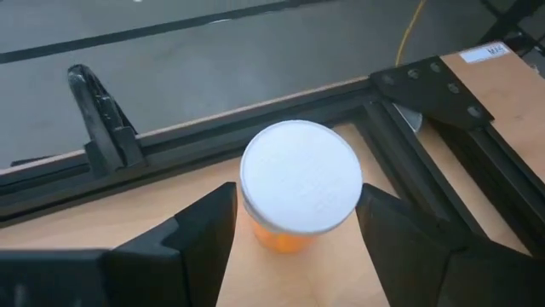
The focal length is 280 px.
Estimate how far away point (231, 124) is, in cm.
16.5
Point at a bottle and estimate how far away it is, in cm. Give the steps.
Position in the image: (299, 184)
Opposite edges: (247, 212), (349, 146)
Size in the image = sqrt((349 - 247)^2 + (212 - 146)^2) = 121 px
Actual size: about 4.4 cm
Distance from the camera = focal length * actual size / size in the image = 280 * 4.4 / 121 = 10.2 cm
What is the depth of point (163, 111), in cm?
120.7
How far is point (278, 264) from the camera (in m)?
0.149
